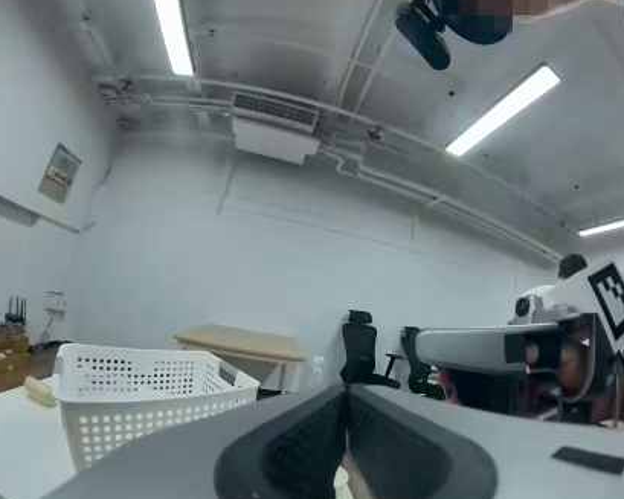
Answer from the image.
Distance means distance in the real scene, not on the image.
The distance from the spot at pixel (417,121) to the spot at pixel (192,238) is 310 centimetres.
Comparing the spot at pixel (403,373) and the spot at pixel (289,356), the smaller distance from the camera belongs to the spot at pixel (289,356).
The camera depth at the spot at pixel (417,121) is 260 centimetres.
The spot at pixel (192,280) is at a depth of 254 centimetres.
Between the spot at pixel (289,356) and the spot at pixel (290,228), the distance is 161 centimetres.
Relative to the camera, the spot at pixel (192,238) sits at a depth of 264 centimetres.
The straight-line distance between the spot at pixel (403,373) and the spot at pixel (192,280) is 288 centimetres.
